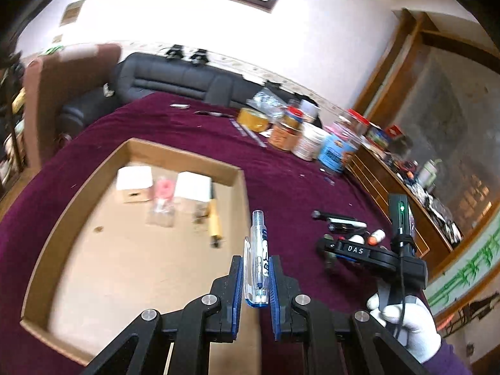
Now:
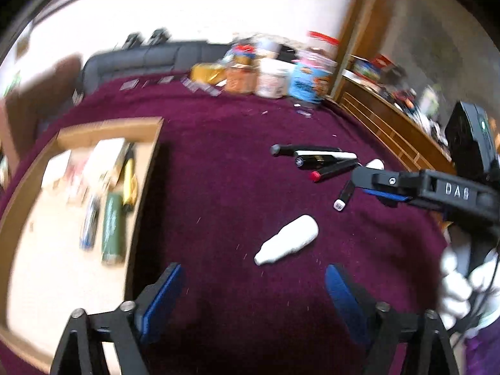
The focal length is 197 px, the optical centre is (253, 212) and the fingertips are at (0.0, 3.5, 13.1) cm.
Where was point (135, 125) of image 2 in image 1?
[216, 163]
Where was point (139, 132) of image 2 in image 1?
[219, 172]
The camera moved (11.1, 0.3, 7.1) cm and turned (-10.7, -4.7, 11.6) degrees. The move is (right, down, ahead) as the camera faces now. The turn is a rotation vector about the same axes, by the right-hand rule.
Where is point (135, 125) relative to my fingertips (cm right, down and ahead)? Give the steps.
Match in image 1: (216, 163)
Lens distortion: too large to triangulate
Depth ≈ 21.9 cm
Right of the camera ≈ -16.6 cm
Down from the camera ≈ -12.2 cm
From the fingertips = (right, down, depth) − fingertips = (-16.6, -12.2, 21.9) − (0.0, 3.5, 13.1) = (-16.6, -15.7, 8.8) cm
Would the fingertips close on that exact spot? no
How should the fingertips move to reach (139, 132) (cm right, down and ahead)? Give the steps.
Match in image 1: (219, 172)
Lens distortion: too large to triangulate
Depth ≈ 22.8 cm
Right of the camera ≈ -16.3 cm
Down from the camera ≈ -11.4 cm
From the fingertips = (right, down, depth) − fingertips = (-16.3, -11.4, 22.8) − (0.0, 3.5, 13.1) = (-16.3, -14.9, 9.7) cm
Would the fingertips close on that exact spot? no
